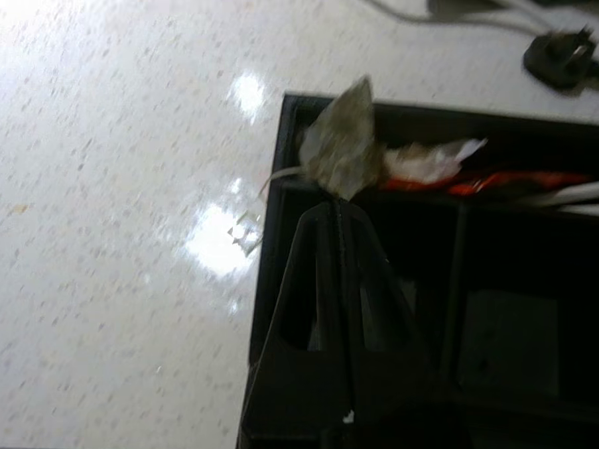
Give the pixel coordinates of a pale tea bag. column 339, row 146
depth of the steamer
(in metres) This photo doesn't show any steamer.
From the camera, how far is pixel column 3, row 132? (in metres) approximately 0.293 m
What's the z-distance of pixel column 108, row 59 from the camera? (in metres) approximately 0.307 m
